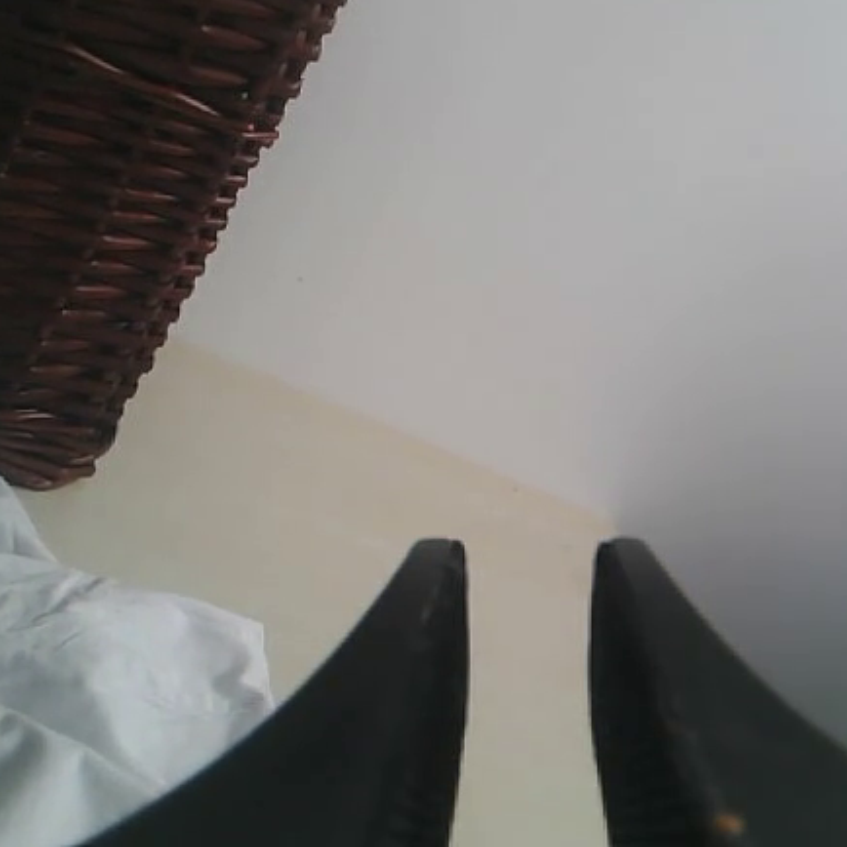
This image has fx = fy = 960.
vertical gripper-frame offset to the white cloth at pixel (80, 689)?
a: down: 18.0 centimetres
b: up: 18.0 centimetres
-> a
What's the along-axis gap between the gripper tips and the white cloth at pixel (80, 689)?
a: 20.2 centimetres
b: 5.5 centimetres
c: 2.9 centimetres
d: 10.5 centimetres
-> a
